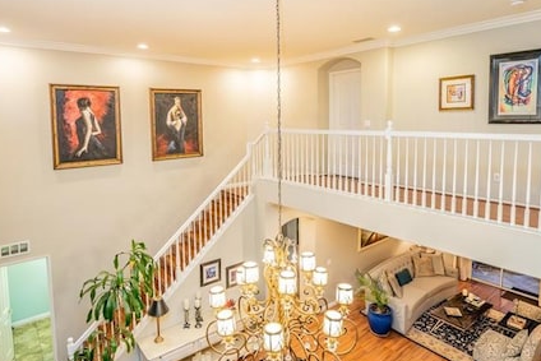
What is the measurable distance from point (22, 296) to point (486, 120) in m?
9.42

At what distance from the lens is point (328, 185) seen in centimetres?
612

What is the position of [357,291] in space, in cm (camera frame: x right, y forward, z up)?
(190, 885, -248)

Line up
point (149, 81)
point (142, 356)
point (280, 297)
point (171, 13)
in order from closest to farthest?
point (280, 297), point (171, 13), point (142, 356), point (149, 81)

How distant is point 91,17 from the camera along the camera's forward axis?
4.22 m

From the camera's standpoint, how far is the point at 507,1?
466 centimetres

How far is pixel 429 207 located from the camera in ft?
15.5

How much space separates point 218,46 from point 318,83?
2.43 meters

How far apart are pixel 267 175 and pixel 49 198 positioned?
354 centimetres

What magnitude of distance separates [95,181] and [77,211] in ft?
1.77

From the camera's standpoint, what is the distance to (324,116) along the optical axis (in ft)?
26.1

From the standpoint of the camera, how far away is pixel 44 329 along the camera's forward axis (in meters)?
7.65

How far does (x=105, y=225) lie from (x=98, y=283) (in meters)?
1.43

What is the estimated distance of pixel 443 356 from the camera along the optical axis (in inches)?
261

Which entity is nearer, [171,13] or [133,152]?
[171,13]

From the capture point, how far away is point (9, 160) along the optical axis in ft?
16.7

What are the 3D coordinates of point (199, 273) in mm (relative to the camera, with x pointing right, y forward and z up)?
(-1162, 6112, -1505)

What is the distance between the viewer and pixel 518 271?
156 inches

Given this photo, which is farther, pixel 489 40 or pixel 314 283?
pixel 489 40

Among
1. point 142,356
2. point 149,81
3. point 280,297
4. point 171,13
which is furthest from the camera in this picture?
point 149,81

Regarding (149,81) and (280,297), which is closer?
(280,297)

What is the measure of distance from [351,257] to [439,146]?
134 inches

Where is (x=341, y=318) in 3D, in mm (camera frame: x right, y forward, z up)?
(509, 2925, -1021)
